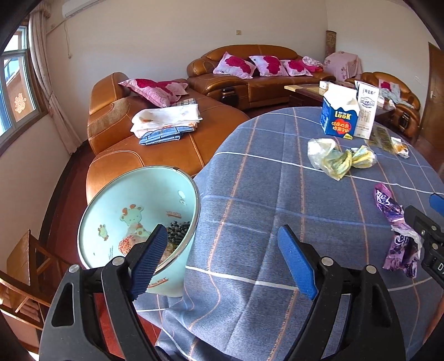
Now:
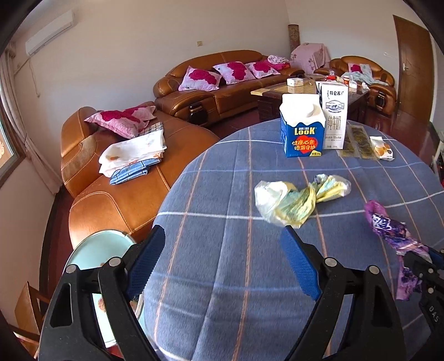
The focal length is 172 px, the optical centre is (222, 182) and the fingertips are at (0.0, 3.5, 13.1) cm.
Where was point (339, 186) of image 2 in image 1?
[369, 155]
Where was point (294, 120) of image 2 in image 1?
[336, 104]
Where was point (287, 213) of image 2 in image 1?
[331, 165]
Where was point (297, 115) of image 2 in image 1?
[339, 100]
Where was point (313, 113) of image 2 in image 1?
[351, 102]
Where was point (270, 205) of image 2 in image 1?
[321, 154]
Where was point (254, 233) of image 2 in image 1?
[305, 177]
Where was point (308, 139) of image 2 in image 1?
[344, 122]
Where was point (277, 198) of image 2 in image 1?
[326, 150]
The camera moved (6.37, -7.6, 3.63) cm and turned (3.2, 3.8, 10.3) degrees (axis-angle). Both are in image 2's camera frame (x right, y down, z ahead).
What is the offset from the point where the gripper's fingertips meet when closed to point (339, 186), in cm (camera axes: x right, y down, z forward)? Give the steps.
Match in image 1: (369, 155)
Lens distortion: too large to triangulate
Depth ≈ 17.3 cm
Right of the camera ≈ 14.2 cm
Down from the camera ≈ 0.5 cm
From the fingertips = (right, down, depth) − fingertips = (14.2, 0.5, 17.3) − (0.0, 3.5, 13.1) = (14.2, -3.0, 4.2) cm
Would the fingertips close on that exact spot? no
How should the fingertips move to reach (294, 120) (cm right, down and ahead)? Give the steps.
Match in image 1: (336, 104)
Lens distortion: too large to triangulate
Depth ≈ 24.7 cm
Right of the camera ≈ 11.6 cm
Down from the camera ≈ -10.1 cm
From the fingertips = (right, down, depth) − fingertips = (11.6, -10.1, 24.7) − (0.0, 3.5, 13.1) = (11.6, -13.6, 11.6) cm
Would the fingertips close on that exact spot? no
